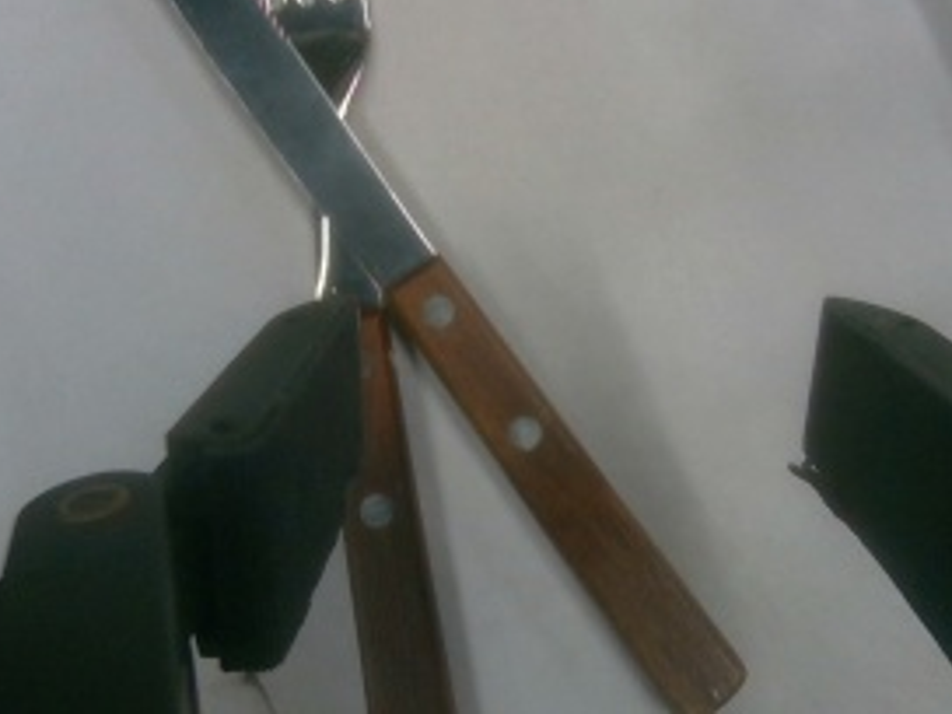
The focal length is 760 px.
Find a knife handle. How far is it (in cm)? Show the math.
Pixel: (670, 635)
Opposite edges: (532, 514), (597, 466)
Apparent size = √((597 − 532)² + (514 − 466)²) = 81 px
True size ≈ 1.5 cm
Depth = focal length × true size ÷ apparent size = 760 × 1.5 ÷ 81 = 14.1 cm
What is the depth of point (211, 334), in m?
0.152
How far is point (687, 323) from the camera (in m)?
0.156
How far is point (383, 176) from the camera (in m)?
0.157
